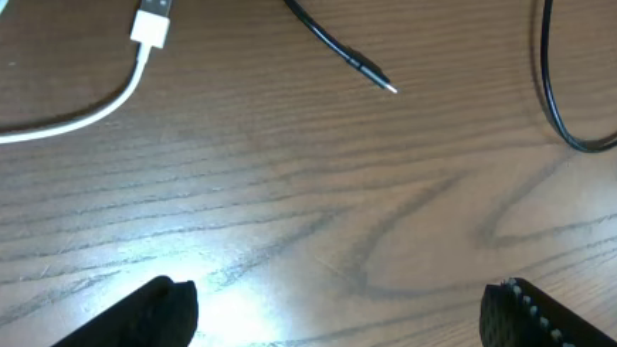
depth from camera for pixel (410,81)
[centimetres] ~25.9 cm.
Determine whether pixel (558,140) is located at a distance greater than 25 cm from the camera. Yes.
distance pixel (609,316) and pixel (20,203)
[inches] ~16.0 in.
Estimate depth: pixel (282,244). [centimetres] ~24.9 cm.
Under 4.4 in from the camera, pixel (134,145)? No.
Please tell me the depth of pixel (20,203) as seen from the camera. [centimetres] ~20.4 cm.
